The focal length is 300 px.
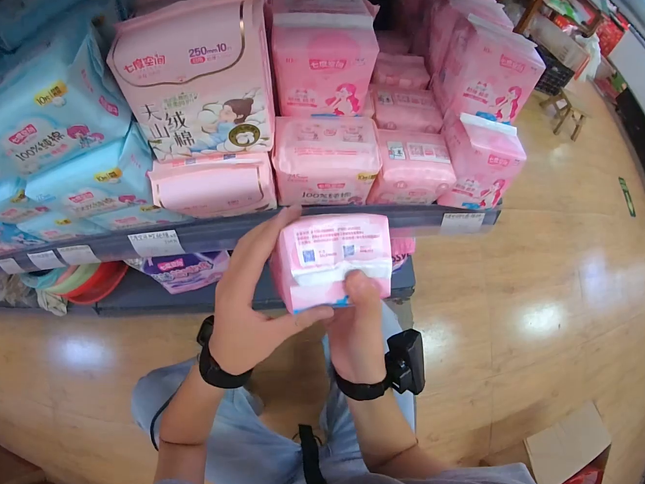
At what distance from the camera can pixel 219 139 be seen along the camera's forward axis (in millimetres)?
201

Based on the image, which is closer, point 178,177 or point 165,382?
point 178,177

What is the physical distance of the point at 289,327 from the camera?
0.712 feet

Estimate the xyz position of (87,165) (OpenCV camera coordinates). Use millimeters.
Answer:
(-172, -63, 166)

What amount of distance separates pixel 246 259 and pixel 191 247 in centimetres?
17.4

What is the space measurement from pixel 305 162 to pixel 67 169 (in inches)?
8.10

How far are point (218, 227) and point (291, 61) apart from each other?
0.640 ft

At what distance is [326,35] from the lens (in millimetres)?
197

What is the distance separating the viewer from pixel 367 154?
0.271 meters

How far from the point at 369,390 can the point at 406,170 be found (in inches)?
8.48

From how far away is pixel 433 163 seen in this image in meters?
0.286

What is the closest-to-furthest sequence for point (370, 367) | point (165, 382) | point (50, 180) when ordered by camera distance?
point (50, 180) < point (370, 367) < point (165, 382)

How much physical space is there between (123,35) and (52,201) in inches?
6.21

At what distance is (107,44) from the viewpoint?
0.119 meters

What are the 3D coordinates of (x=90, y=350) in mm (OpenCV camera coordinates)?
(-780, 356, 734)

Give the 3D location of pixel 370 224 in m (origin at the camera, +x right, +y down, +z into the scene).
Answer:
(0.036, -0.014, 0.223)

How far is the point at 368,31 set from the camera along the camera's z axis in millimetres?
200

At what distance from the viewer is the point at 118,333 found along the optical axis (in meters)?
0.771

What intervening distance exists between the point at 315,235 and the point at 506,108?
0.250 meters

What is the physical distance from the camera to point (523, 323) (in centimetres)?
86.9

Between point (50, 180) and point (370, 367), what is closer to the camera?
point (50, 180)

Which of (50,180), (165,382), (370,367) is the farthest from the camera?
(165,382)

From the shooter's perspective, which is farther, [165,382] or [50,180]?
[165,382]
